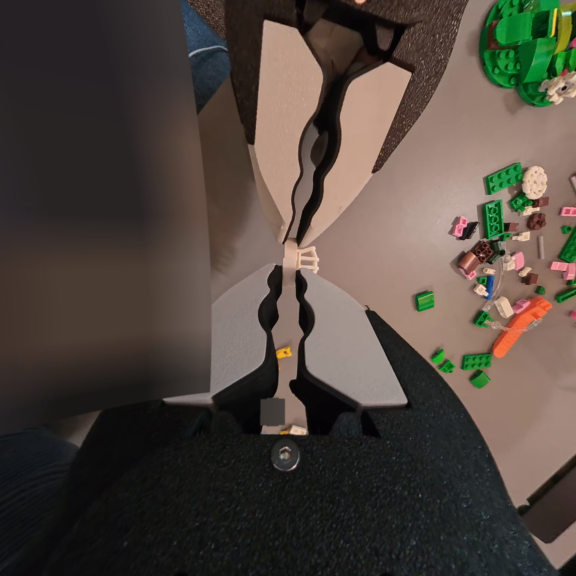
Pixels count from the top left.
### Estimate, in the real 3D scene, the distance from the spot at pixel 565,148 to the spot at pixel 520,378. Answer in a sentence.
They're about 0.236 m apart.

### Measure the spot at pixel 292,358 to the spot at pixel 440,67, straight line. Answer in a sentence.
It's about 0.213 m.

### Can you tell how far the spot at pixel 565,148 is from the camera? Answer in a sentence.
It's roughly 0.219 m from the lens.

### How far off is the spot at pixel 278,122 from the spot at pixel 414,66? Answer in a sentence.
It comes to 0.061 m.

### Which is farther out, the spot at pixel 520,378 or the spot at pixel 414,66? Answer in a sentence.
The spot at pixel 520,378 is farther.

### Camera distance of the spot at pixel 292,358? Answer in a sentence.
The spot at pixel 292,358 sits about 0.229 m away.

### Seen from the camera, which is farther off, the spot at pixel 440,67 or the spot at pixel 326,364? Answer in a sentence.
The spot at pixel 440,67 is deeper.

